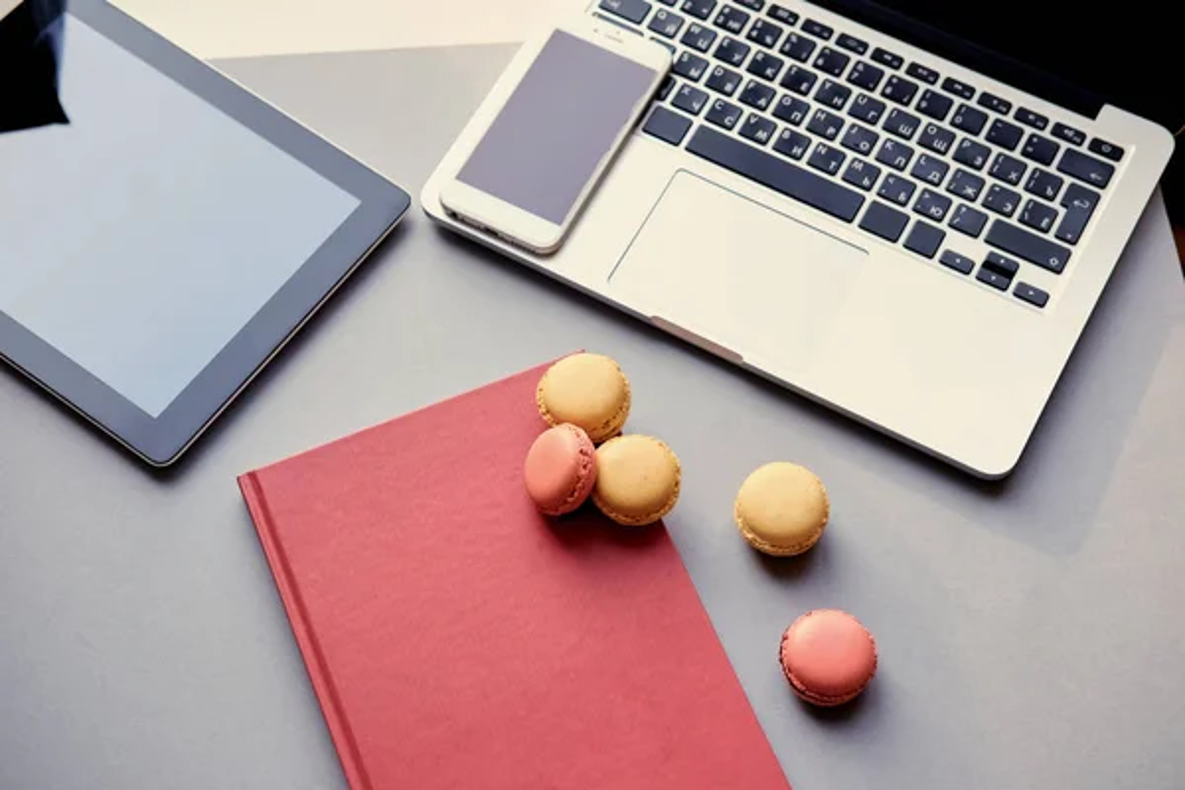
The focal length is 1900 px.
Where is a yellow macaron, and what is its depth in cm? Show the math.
Position in the image: (783, 510)
Opposite edges: (735, 518), (828, 500)
Apparent size = sqrt((828 - 735)**2 + (518 - 500)**2) = 95 px
True size ~ 4.5 cm
Distance = focal length * true size / apparent size = 1900 * 4.5 / 95 = 90.0 cm
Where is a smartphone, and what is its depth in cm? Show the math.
Position in the image: (555, 131)
Opposite edges: (484, 230), (627, 30)
Apparent size = sqrt((627 - 484)**2 + (230 - 30)**2) = 246 px
True size ~ 12.5 cm
Distance = focal length * true size / apparent size = 1900 * 12.5 / 246 = 96.5 cm
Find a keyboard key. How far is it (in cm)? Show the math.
Position in the image: (777, 172)
Opposite edges: (692, 137), (858, 210)
Apparent size = sqrt((858 - 692)**2 + (210 - 137)**2) = 181 px
True size ~ 9.2 cm
Distance = focal length * true size / apparent size = 1900 * 9.2 / 181 = 96.6 cm
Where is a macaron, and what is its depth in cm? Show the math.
Position in the image: (828, 656)
Opposite edges: (794, 621), (860, 692)
Apparent size = sqrt((860 - 794)**2 + (692 - 621)**2) = 97 px
True size ~ 4.4 cm
Distance = focal length * true size / apparent size = 1900 * 4.4 / 97 = 86.2 cm
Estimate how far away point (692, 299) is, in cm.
94.9
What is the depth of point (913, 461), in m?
0.930
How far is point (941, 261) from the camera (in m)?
0.946
